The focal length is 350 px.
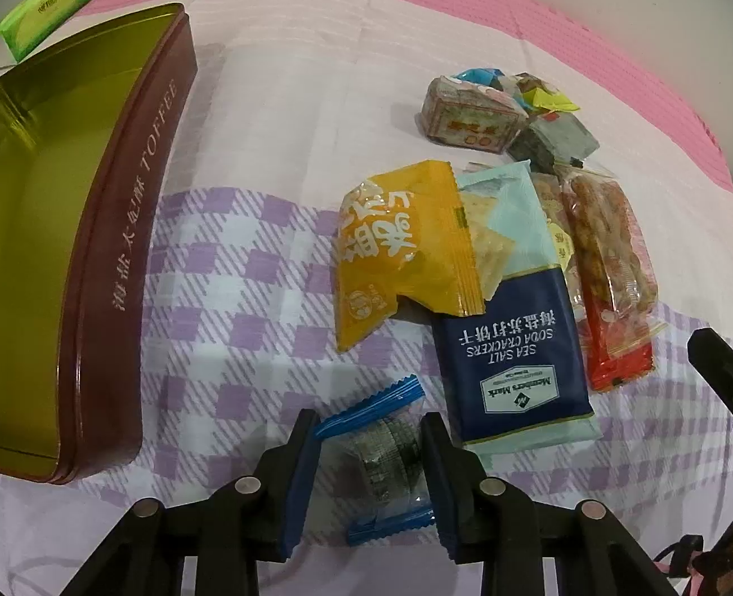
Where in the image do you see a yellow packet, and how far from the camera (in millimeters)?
(396, 253), 111 millimeters

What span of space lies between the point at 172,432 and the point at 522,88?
0.26 metres

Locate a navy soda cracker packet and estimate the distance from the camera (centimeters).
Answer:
(514,355), 11.5 centimeters

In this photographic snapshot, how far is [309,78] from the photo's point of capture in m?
0.17

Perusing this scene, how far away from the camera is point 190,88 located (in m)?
0.15

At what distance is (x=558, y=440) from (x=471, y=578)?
72 mm

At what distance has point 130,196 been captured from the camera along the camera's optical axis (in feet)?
0.36

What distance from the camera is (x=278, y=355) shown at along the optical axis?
0.400 feet

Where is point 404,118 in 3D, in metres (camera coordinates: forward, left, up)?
(0.166, -0.020, 0.096)

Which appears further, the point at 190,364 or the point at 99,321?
the point at 190,364

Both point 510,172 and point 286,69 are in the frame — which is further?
point 286,69

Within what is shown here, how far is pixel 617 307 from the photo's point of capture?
0.13 meters

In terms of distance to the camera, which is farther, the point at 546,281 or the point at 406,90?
the point at 406,90

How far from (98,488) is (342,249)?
0.14m

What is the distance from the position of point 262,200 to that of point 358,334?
0.234 ft

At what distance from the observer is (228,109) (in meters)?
0.15

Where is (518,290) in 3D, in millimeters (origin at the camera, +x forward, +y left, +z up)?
(119, -56, 4)

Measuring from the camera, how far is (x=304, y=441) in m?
0.09

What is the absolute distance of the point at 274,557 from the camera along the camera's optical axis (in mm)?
58
